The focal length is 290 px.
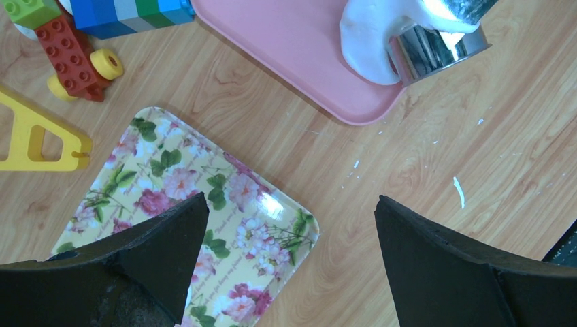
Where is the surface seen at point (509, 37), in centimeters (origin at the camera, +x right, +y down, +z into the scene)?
(20.1, -12.0, 27.2)

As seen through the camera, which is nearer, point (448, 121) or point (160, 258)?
point (160, 258)

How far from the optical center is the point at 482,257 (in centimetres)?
7.6

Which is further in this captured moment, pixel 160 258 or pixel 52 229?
pixel 52 229

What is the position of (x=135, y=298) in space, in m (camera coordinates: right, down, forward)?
(-0.044, 0.036, 0.080)

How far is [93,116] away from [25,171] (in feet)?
0.319

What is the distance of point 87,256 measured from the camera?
7.3 centimetres

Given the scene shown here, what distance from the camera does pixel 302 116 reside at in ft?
0.948

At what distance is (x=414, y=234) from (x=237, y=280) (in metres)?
0.247

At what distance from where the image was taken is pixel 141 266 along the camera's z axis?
0.083 m

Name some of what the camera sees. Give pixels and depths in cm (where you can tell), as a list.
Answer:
- small metal ring [439,52]
- pink tray [299,48]: 28.0 cm
- floral tray [224,204]: 29.9 cm

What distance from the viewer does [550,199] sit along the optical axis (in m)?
0.288

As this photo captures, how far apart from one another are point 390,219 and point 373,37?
0.166 meters

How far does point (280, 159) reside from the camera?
295 mm

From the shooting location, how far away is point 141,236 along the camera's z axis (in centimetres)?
8.9

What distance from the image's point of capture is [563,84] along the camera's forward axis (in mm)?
274

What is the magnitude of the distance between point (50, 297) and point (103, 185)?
28.7 centimetres

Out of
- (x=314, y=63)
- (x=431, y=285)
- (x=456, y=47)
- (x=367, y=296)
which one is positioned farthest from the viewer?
(x=367, y=296)
